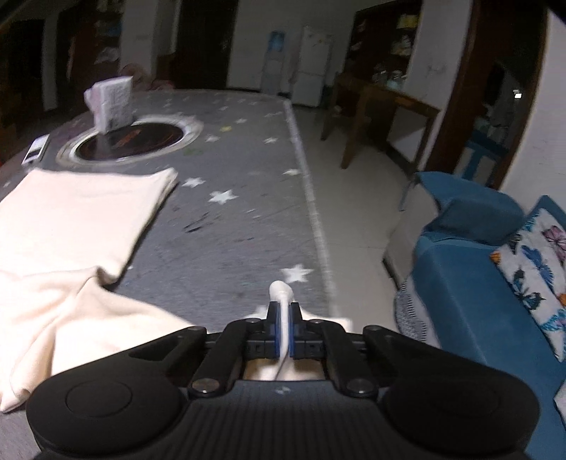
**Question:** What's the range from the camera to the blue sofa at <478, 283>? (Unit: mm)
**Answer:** 750

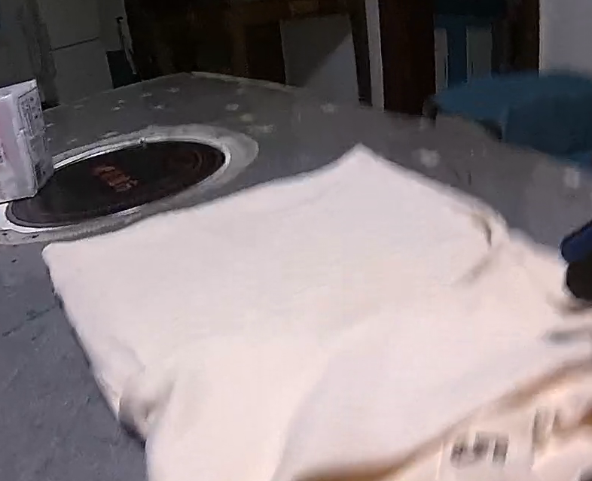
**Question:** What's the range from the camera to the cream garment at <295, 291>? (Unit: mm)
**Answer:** 316

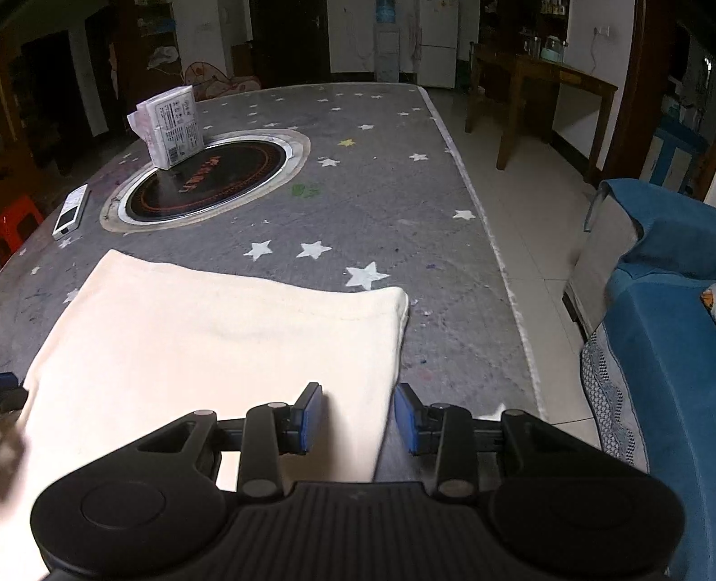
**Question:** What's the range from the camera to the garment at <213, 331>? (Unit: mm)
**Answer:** 201

